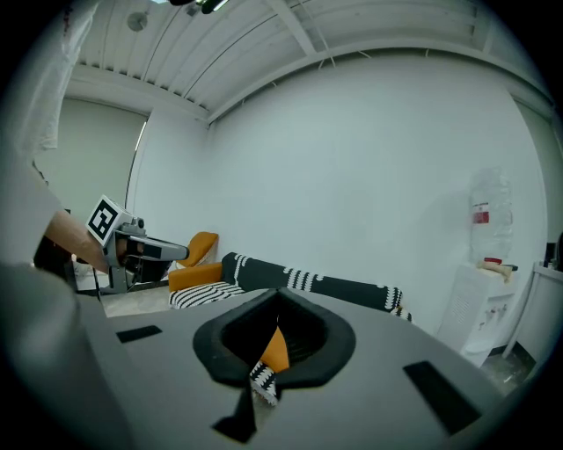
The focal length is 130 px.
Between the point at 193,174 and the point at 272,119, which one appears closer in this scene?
the point at 272,119

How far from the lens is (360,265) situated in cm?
75.2

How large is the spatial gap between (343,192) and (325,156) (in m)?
0.313

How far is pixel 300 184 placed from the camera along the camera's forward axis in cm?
101.1

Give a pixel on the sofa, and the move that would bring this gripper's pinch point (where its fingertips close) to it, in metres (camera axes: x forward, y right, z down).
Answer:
(289, 279), offset (0.831, 0.075, 0.373)

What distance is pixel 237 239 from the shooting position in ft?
4.468

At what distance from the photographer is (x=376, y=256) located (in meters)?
0.701

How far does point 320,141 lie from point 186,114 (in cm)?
223.0

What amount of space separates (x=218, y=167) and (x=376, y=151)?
1.794 m

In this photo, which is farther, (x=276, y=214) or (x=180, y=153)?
(x=180, y=153)

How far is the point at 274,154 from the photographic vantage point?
116.7 centimetres

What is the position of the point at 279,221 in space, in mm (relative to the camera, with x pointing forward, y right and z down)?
(1093, -12, -5)

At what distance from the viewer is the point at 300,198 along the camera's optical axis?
39.53 inches

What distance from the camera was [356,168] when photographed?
31.10 inches

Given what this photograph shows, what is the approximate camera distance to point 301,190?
1003mm

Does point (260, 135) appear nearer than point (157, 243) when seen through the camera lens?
No

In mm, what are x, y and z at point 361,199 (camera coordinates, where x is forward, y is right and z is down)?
(771, 521, -140)

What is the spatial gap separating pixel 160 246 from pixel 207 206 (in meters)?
1.818
